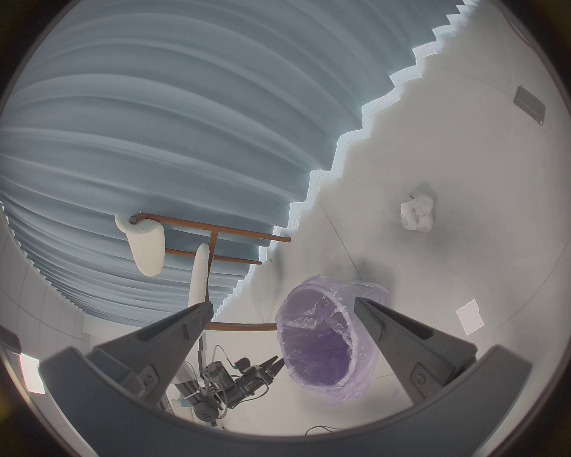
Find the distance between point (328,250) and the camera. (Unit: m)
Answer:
0.594 meters from the camera.
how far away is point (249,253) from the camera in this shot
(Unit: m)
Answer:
1.005 meters or so.
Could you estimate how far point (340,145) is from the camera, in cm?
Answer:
That's 62.2 centimeters.
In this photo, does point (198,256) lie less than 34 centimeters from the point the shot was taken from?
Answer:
No.
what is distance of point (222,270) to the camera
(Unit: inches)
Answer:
Close to 39.9 inches.
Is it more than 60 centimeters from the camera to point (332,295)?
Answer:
No.
